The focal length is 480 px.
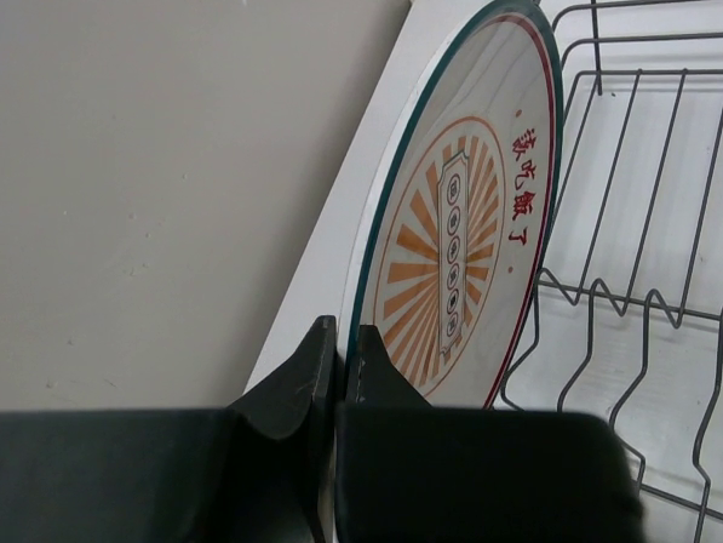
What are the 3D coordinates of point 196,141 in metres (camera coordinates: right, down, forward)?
(-0.128, -0.101, 0.371)

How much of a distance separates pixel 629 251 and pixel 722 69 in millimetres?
161

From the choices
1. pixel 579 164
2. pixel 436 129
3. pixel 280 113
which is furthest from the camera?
pixel 280 113

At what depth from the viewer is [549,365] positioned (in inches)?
13.01

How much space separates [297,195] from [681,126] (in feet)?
1.094

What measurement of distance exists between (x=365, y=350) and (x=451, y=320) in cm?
11.0

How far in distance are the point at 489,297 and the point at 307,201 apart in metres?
0.289

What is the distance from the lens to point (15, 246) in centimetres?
28.1

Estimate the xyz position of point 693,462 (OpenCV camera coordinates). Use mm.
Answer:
(196, 113, 273)

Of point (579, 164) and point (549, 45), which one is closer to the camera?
point (549, 45)

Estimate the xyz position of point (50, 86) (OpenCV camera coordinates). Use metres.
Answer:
(-0.183, -0.109, 0.282)

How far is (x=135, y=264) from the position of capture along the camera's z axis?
346 millimetres

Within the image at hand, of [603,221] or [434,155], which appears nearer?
[434,155]

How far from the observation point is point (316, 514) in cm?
8.6

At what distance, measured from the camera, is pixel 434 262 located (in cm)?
18.9

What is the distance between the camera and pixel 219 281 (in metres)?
0.415

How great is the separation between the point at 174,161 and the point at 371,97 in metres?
0.257

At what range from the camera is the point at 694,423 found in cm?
28.1

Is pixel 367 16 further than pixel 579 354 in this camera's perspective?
Yes

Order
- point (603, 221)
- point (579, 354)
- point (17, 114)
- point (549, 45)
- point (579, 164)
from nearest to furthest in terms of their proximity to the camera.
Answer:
point (549, 45), point (17, 114), point (579, 354), point (603, 221), point (579, 164)

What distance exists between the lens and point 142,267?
1.152 ft

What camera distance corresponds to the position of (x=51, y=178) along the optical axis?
29.1 centimetres

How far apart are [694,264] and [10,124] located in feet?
1.424
